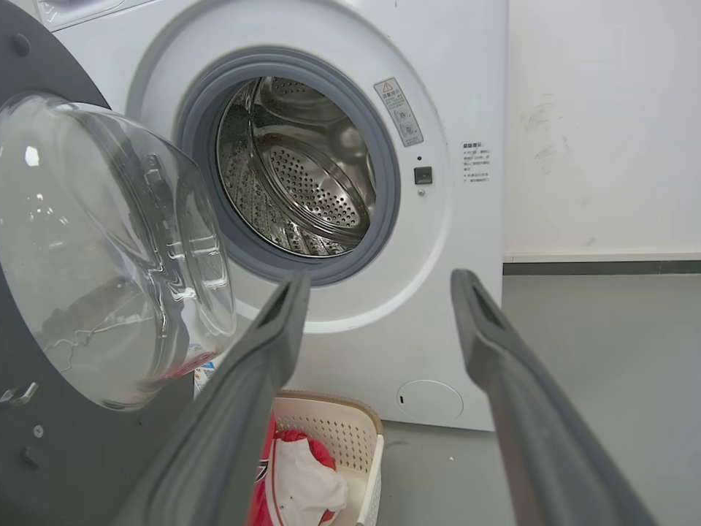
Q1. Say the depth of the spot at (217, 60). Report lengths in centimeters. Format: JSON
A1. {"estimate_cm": 46.6}

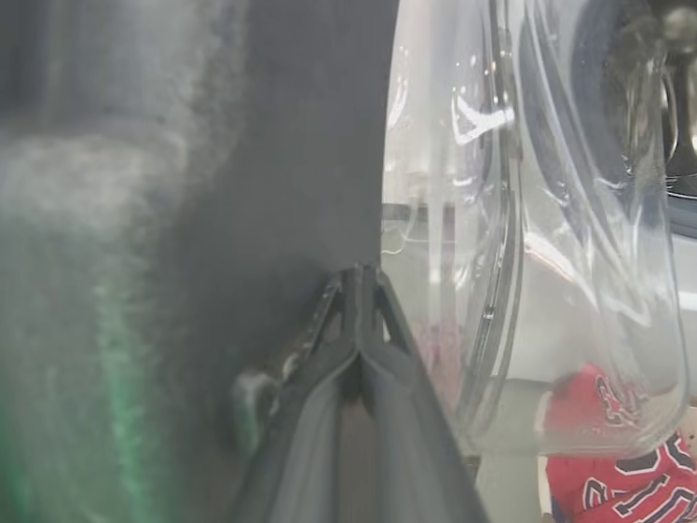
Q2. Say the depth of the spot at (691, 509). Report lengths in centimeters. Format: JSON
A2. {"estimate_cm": 39.2}

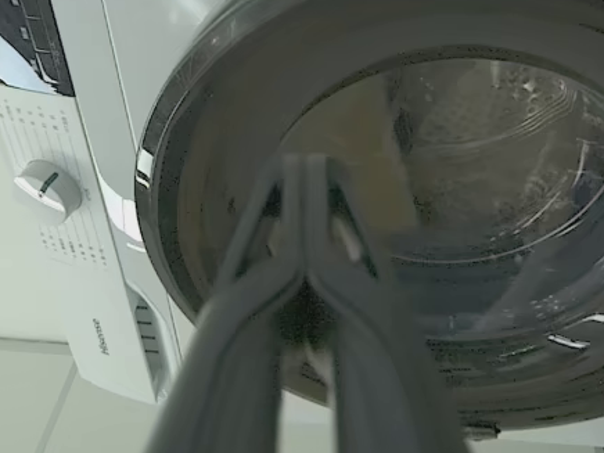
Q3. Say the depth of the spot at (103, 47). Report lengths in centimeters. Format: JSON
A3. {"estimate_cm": 46.0}

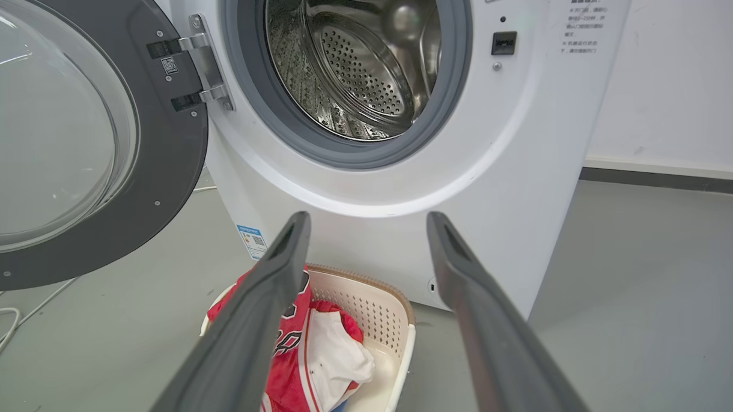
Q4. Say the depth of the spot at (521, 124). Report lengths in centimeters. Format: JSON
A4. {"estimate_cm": 32.2}

